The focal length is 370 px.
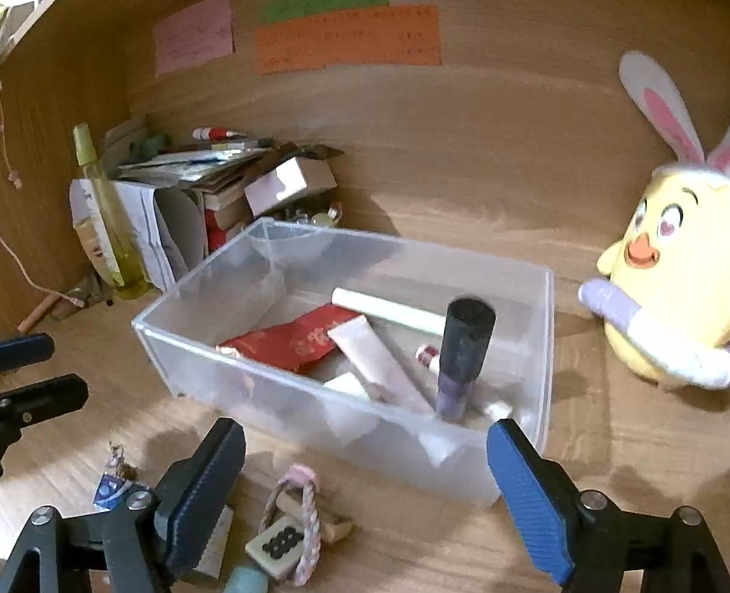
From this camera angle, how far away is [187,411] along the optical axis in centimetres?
25.3

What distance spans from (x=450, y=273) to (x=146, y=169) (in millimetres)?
352

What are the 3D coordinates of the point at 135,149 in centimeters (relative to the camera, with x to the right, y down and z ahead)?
(-32.2, -21.6, 42.5)

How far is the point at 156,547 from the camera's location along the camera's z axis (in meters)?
0.054

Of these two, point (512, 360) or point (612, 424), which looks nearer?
point (612, 424)

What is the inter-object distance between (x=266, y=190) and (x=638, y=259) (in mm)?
341

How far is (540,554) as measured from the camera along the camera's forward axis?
0.062m

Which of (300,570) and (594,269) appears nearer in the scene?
(300,570)

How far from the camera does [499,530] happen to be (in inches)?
6.70

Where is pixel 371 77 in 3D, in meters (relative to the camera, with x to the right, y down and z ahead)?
(0.006, -0.222, 0.329)

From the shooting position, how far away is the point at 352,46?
0.314 m

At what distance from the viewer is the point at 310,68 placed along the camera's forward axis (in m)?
0.343

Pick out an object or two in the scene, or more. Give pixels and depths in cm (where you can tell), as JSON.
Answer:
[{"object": "clear plastic bin", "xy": [178, 345]}, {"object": "mahjong-style tile", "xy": [283, 544], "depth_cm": 15.5}, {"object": "dark purple bottle", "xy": [464, 360], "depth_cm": 19.1}]

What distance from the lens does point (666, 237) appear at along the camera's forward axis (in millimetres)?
195

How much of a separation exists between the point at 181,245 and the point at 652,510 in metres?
0.467

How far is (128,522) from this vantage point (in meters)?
0.057

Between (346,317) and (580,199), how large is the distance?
256 millimetres

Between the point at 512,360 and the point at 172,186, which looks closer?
the point at 512,360
